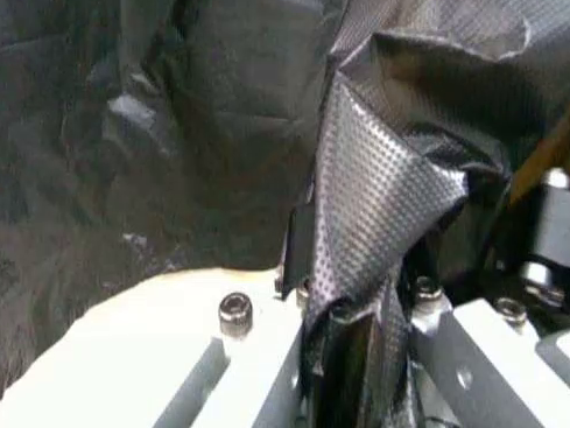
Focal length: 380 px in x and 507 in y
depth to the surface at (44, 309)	284 mm
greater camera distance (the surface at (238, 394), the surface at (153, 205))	the surface at (153, 205)
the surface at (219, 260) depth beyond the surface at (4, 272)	113 mm
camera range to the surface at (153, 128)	311 mm
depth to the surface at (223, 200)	353 mm
